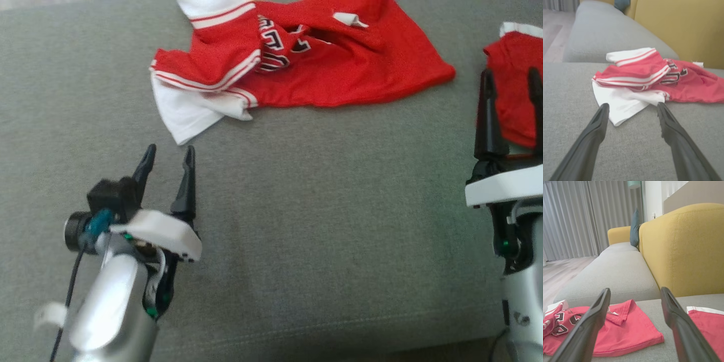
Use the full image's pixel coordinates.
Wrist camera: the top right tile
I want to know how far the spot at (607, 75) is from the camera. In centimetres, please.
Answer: 23.3 centimetres.
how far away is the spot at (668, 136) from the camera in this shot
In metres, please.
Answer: 0.078 metres.
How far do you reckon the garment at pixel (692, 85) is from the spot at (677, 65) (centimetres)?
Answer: 7.0 centimetres.
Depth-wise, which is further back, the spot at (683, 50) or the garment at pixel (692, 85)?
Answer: The spot at (683, 50).
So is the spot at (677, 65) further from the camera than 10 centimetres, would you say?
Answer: Yes.
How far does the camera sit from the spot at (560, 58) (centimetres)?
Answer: 105.6 centimetres.
